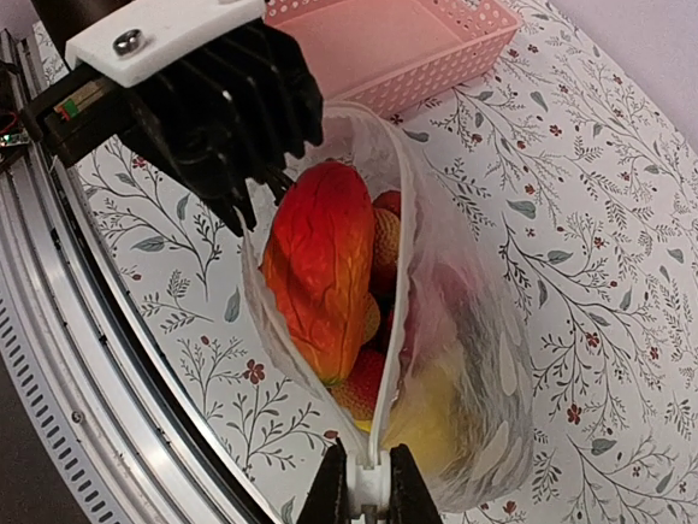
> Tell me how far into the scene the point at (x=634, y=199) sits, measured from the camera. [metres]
Close to 0.403 m.
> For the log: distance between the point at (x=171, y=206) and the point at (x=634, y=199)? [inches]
roughly 20.0 in
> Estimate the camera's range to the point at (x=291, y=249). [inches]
Close to 6.6 in.
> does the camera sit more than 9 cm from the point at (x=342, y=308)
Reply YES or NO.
YES
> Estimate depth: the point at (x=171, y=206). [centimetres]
It's about 35.7 cm away.
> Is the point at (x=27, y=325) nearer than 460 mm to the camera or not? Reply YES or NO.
YES
